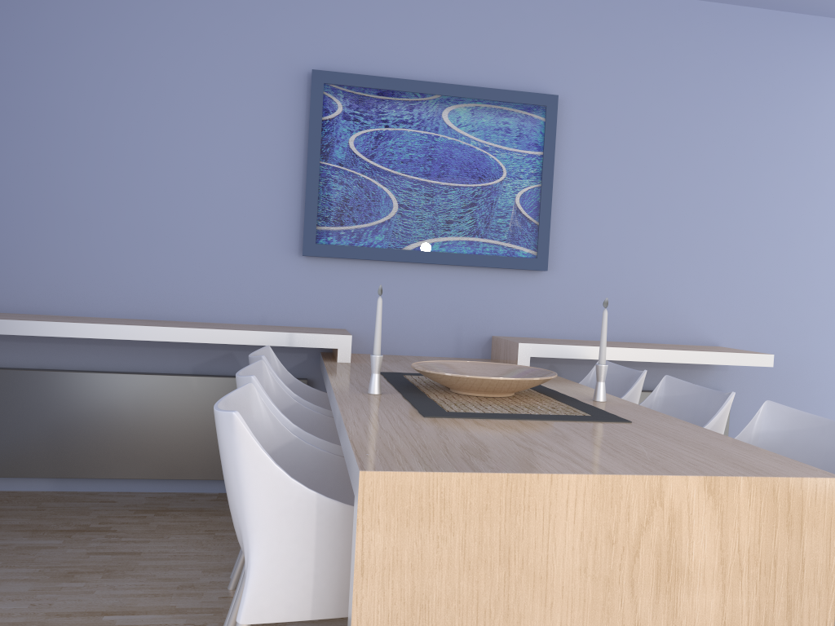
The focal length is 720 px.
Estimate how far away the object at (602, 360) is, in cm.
242.6
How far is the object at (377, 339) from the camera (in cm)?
230.1
